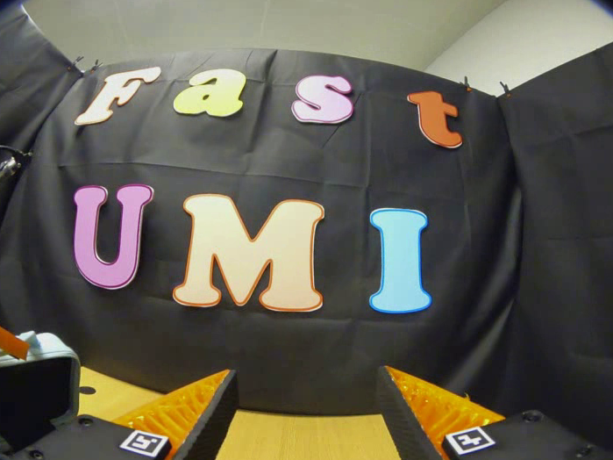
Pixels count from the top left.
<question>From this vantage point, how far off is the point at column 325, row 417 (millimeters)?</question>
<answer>583 mm</answer>
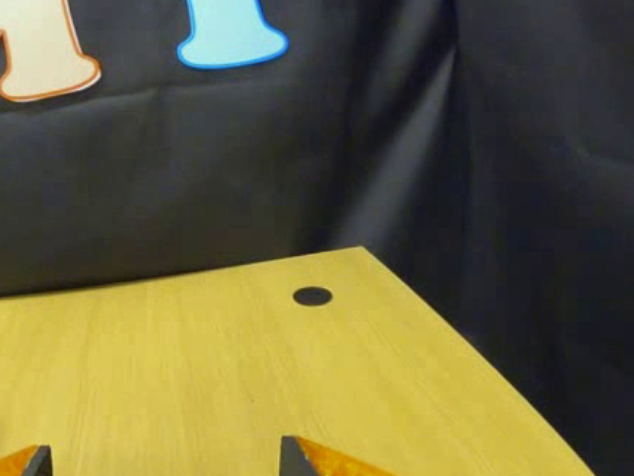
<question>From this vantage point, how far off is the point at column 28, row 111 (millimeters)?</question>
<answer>545 mm</answer>
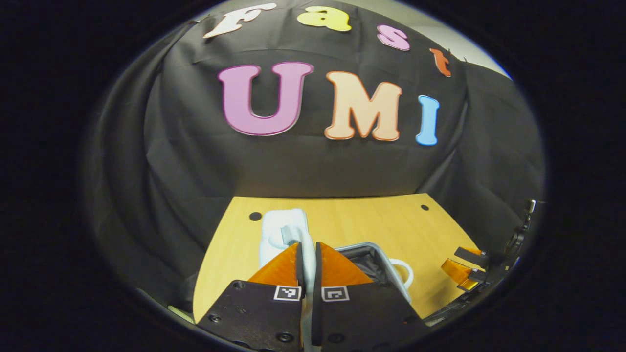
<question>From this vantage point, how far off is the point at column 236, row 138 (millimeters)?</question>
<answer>499 mm</answer>
